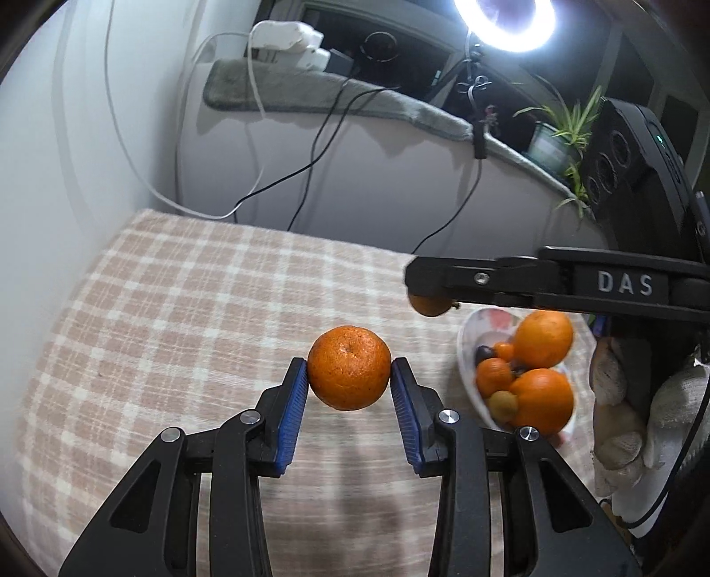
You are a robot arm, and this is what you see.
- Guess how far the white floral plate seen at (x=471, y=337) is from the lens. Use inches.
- The white floral plate seen at (x=471, y=337) lies at roughly 9.9 in from the camera.
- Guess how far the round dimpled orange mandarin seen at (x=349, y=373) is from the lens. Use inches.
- The round dimpled orange mandarin seen at (x=349, y=373) lies at roughly 4.2 in from the camera.
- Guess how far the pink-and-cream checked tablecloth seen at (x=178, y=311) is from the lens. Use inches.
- The pink-and-cream checked tablecloth seen at (x=178, y=311) lies at roughly 7.9 in from the camera.
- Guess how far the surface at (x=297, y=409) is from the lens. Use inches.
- The surface at (x=297, y=409) lies at roughly 3.7 in from the camera.
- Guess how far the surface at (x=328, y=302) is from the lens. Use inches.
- The surface at (x=328, y=302) lies at roughly 10.3 in from the camera.
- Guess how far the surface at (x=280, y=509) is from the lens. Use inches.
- The surface at (x=280, y=509) lies at roughly 5.0 in from the camera.
